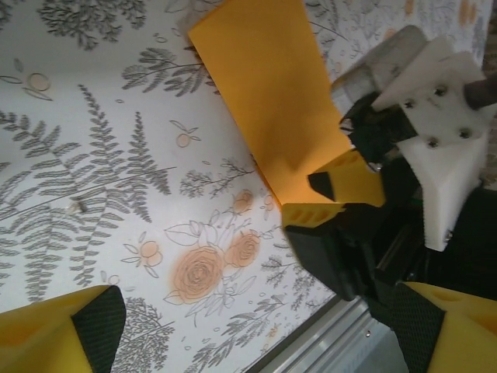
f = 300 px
For the fingers to point right at the orange paper sheet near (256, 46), the wrist-cam view says move up.
